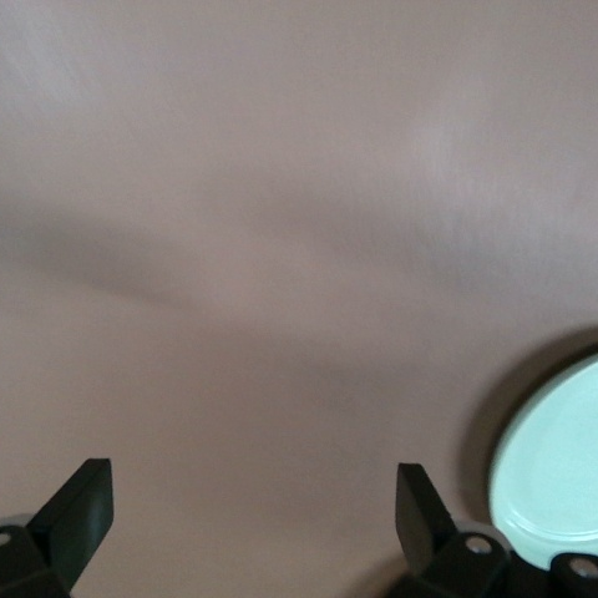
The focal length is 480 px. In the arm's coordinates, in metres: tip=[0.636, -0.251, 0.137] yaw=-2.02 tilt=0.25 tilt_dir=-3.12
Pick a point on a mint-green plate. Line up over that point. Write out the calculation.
Mint-green plate: at (593, 462)
Going straight down, the gripper lands at: (241, 335)
Gap right in the image ≈ 0.252 m
Gap up in the image ≈ -0.112 m
Image right, in the arm's axes = (cos(yaw), sin(yaw)) = (cos(-2.02), sin(-2.02)) = (-0.434, -0.901)
Image up, in the arm's axes = (-sin(yaw), cos(yaw)) = (0.901, -0.434)
Move = gap right × image right + gap up × image up = 0.252 × (-0.434, -0.901) + (-0.112) × (0.901, -0.434) = (-0.210, -0.178) m
Goal = tip + move = (0.636, -0.251) + (-0.210, -0.178) = (0.426, -0.429) m
Distance to move = √((-0.210)² + (-0.178)²) = 0.275 m
Lined up to begin with (within 0.02 m)? 0.275 ≥ 0.02, so no
